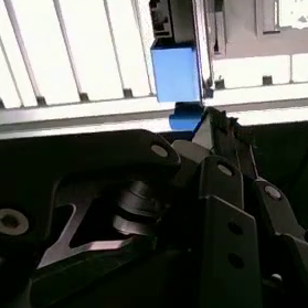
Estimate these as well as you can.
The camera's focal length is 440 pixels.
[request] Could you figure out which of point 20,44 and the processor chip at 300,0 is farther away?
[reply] point 20,44
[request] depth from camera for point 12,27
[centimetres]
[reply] about 37.0 centimetres
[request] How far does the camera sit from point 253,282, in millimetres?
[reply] about 79 millimetres
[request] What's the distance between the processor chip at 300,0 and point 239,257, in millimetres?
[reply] about 273 millimetres
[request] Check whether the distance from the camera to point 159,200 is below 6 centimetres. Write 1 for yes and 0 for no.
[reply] 0
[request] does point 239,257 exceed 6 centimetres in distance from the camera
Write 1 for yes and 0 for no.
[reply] 1
